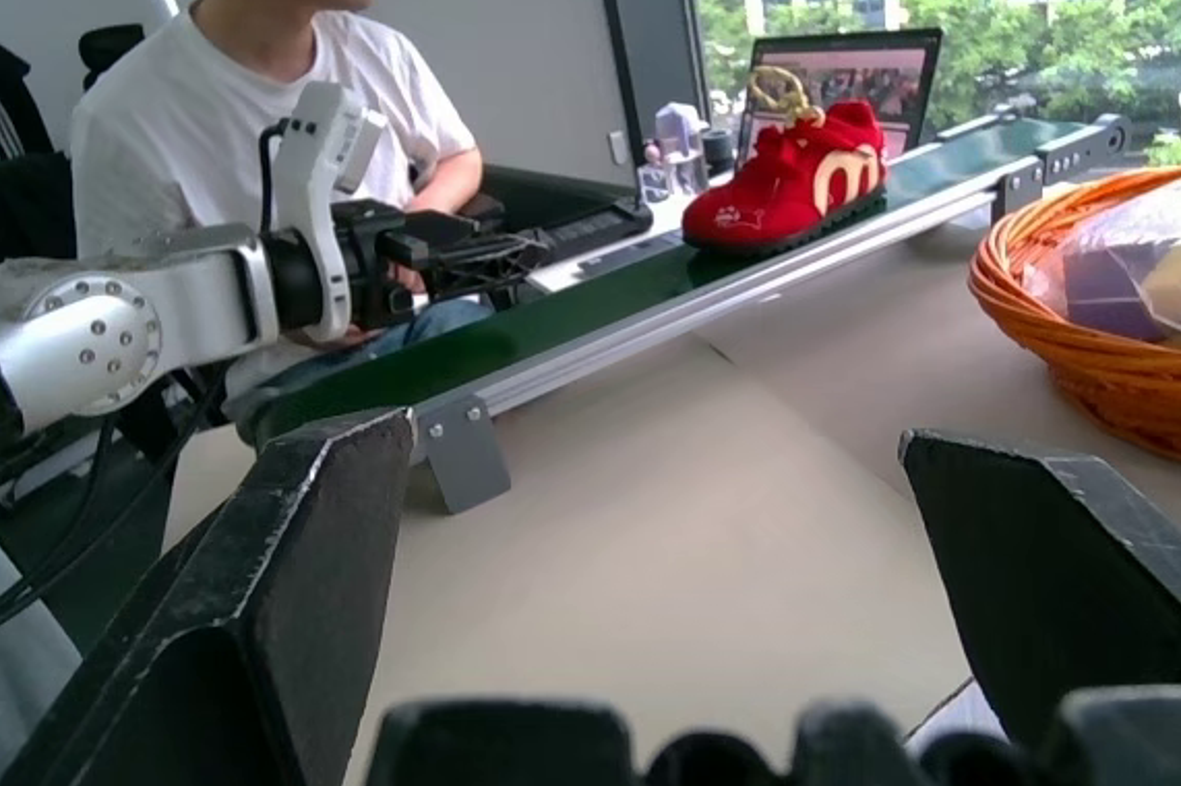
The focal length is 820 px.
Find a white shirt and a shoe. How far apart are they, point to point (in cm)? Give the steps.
White shirt: pixel (166, 129), depth ≈ 86.8 cm
Shoe: pixel (813, 174), depth ≈ 54.8 cm
Difference across the image ≈ 62.9 cm
Depth difference = 86.8 − 54.8 = 32.0 cm
Distance = √(difference across the image² + depth difference²) = √(62.9² + 32.0²) = 70.6 cm
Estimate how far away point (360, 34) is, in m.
0.972
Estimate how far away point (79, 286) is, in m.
0.323
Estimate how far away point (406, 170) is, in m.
1.013
